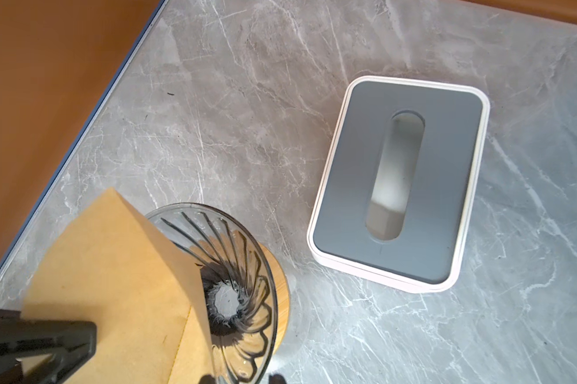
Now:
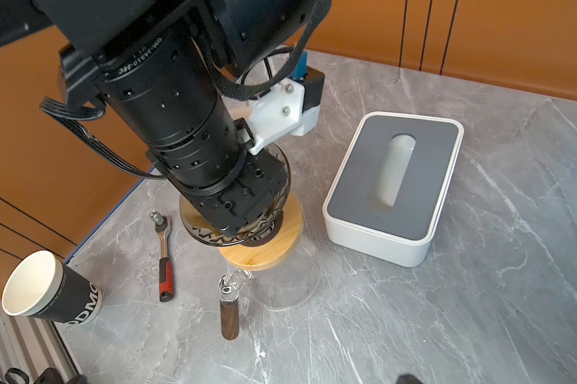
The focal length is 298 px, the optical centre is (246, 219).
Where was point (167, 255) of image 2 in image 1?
hidden
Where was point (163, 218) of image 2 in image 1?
hidden
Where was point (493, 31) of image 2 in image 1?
out of view
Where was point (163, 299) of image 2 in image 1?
hidden
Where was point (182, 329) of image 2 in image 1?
out of view
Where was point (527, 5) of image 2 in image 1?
out of view
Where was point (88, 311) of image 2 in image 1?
out of view
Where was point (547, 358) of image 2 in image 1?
out of view
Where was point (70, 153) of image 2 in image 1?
out of view
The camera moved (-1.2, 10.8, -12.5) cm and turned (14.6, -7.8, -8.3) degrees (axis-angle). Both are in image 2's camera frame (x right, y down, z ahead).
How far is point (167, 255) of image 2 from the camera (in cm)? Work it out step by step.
In image 1: hidden, so can't triangulate
Estimated depth ≈ 48.9 cm
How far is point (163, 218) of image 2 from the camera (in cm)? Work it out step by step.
In image 1: hidden, so can't triangulate
Estimated depth ≈ 51.9 cm
